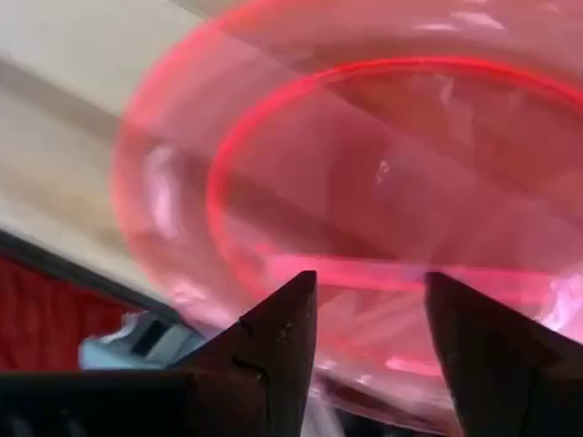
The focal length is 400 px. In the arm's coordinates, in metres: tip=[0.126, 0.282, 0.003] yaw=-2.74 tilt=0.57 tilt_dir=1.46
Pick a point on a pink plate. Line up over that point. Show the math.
Pink plate: pixel (431, 196)
Going straight down, the gripper lands at: (394, 239)
Error right in the image: about 0.007 m
Error up in the image: about 0.017 m
Image right, in the arm's axes = (cos(yaw), sin(yaw)) = (cos(-2.74), sin(-2.74)) = (-0.920, -0.391)
Image up, in the arm's axes = (-sin(yaw), cos(yaw)) = (0.391, -0.920)
Move = error right * image right + error up * image up = 0.007 * (-0.920, -0.391) + 0.017 * (0.391, -0.920) = (0.000, -0.018) m
Goal = tip + move = (0.126, 0.282) + (0.000, -0.018) = (0.126, 0.264) m
Distance to move = sqrt(0.000^2 + (-0.018)^2) = 0.018 m
Lined up before the move (within 0.02 m)? 0.018 < 0.02, so yes
